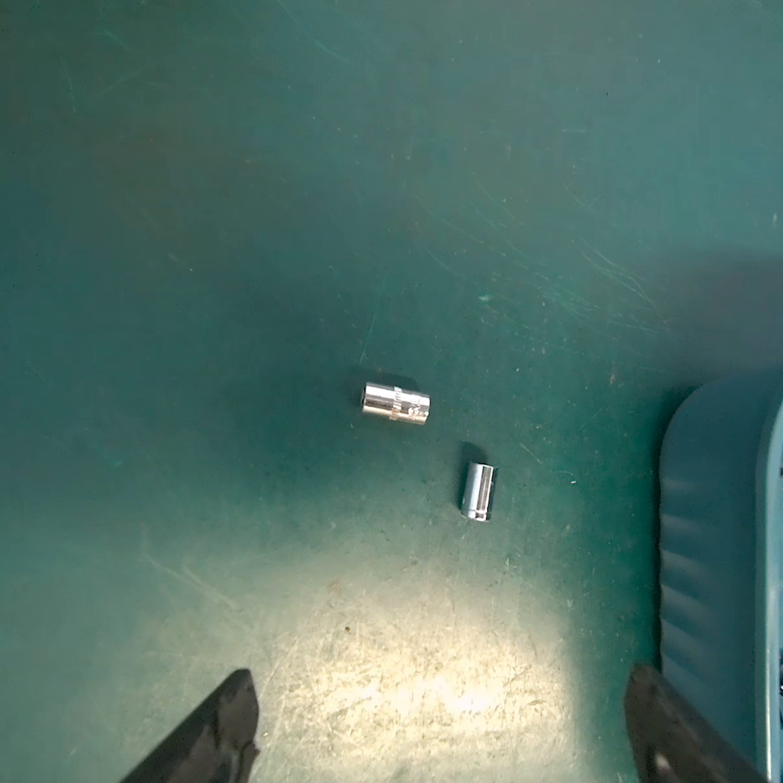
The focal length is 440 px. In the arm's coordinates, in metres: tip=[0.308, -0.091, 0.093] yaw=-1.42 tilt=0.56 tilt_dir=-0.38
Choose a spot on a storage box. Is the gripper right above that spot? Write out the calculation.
Storage box: at (711, 541)
Spot straight below the gripper: (383, 547)
Offset right in the picture ≈ 0.119 m
Offset up in the picture ≈ 0.002 m
Picture right, in the arm's axes = (cos(yaw), sin(yaw)) = (cos(-1.42), sin(-1.42)) = (0.150, -0.989)
Picture up, in the arm's axes = (-sin(yaw), cos(yaw)) = (0.989, 0.150)
Move = offset right × picture right + offset up × picture up = 0.119 × (0.150, -0.989) + 0.002 × (0.989, 0.150) = (0.020, -0.117) m
Goal = tip + move = (0.308, -0.091) + (0.020, -0.117) = (0.328, -0.208) m
Length of the move = √(0.020² + (-0.117)²) = 0.119 m
Lined up (within 0.02 m)? 0.119 ≥ 0.02, so no
